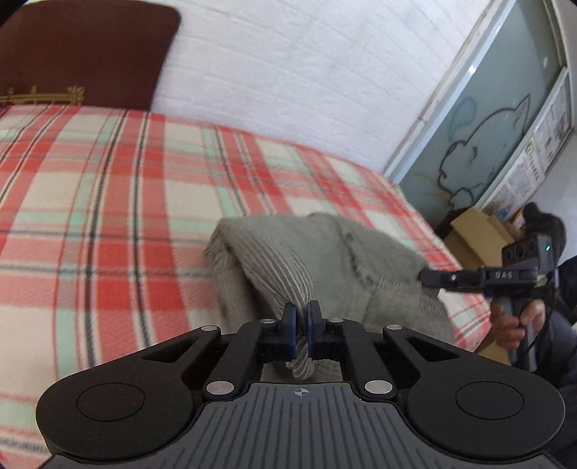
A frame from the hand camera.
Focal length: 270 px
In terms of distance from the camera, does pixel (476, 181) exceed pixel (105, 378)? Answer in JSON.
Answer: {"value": true}
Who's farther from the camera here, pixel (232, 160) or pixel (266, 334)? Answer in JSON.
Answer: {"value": "pixel (232, 160)"}
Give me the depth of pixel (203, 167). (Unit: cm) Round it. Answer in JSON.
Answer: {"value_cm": 42}
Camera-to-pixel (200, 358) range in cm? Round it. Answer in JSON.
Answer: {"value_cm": 8}
